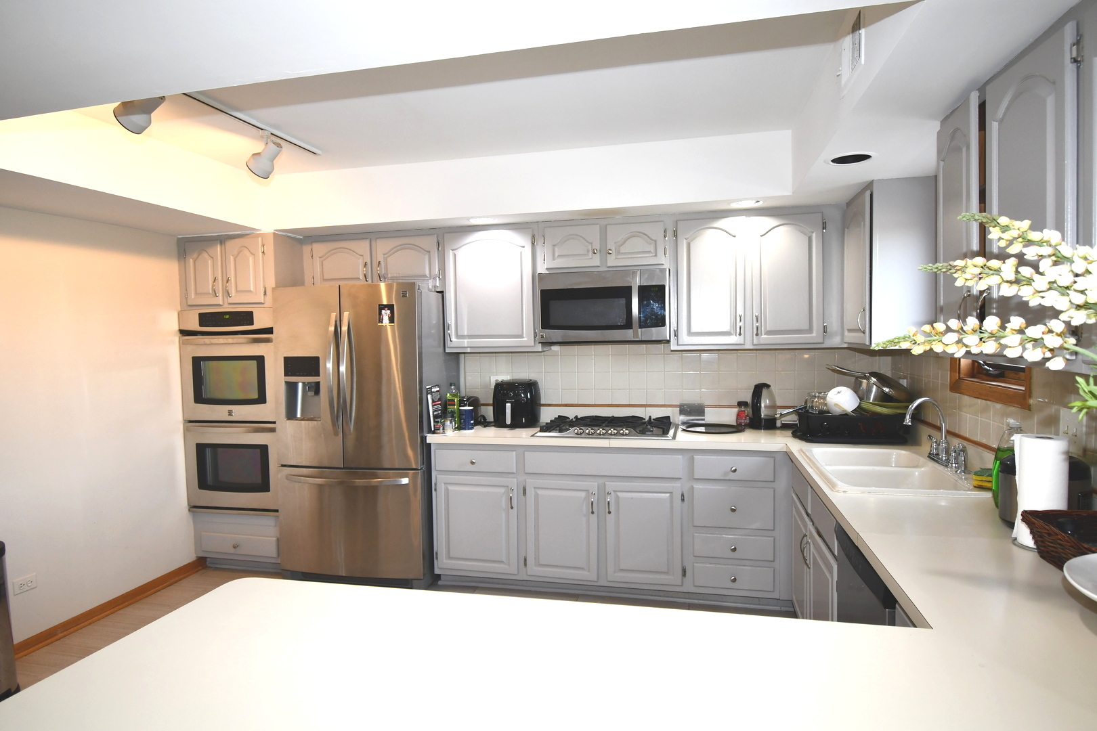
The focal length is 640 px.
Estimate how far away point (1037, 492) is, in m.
1.640
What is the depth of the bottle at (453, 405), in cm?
394.2
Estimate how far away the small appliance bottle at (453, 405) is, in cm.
394.2
